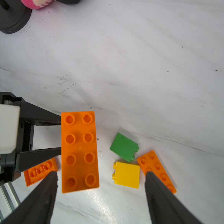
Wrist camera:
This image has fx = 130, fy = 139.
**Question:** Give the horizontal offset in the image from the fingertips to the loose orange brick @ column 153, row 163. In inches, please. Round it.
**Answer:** right by 3

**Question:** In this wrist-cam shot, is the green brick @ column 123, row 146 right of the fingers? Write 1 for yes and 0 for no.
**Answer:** 1

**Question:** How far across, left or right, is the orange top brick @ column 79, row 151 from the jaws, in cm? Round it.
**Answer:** left by 2

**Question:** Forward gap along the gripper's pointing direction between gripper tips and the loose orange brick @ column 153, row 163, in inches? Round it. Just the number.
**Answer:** 3

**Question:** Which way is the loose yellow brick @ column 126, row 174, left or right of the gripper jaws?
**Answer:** right

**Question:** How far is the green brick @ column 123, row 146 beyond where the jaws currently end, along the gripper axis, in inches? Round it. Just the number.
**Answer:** 4

